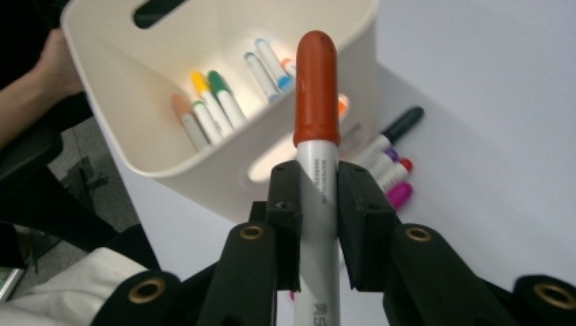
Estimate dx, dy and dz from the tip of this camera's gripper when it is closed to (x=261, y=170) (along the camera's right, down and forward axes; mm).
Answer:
(-35, -2, 185)

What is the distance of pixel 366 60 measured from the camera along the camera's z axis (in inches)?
6.93

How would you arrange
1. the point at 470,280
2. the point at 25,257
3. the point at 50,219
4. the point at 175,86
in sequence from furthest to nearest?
the point at 25,257
the point at 50,219
the point at 175,86
the point at 470,280

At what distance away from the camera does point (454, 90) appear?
0.281 metres

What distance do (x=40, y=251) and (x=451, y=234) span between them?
1590mm

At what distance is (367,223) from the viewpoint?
0.074 metres

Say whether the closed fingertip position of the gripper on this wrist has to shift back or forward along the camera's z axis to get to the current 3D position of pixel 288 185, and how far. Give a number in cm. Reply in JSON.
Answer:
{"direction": "back", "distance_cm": 2.4}

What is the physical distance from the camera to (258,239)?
6.9 centimetres

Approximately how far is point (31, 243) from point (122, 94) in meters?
1.465

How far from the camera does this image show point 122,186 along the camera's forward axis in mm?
1281

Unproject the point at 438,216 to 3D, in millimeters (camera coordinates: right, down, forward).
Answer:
(122, 42, 238)

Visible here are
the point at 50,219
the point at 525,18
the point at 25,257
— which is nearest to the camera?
the point at 525,18

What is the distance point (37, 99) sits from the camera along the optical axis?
394mm

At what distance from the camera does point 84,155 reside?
4.720ft

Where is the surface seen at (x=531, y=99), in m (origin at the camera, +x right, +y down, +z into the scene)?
(0.215, -0.057, 0.257)

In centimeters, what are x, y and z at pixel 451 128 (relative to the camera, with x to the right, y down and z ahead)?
(14.9, -3.3, 26.6)

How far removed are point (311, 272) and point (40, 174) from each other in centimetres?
49.0

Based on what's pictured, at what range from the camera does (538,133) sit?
9.59 inches

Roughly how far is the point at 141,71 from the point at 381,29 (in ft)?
0.920

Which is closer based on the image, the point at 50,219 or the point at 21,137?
the point at 21,137

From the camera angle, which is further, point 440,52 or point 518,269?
point 440,52

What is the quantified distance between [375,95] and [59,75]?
420mm

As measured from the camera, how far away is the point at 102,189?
1.306 m

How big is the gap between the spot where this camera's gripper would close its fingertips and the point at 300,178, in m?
0.013

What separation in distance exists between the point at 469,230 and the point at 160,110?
1.031 ft

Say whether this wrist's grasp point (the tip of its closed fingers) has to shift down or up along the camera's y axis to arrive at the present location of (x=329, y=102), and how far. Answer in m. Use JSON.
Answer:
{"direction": "up", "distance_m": 0.030}

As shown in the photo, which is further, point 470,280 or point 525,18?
point 525,18
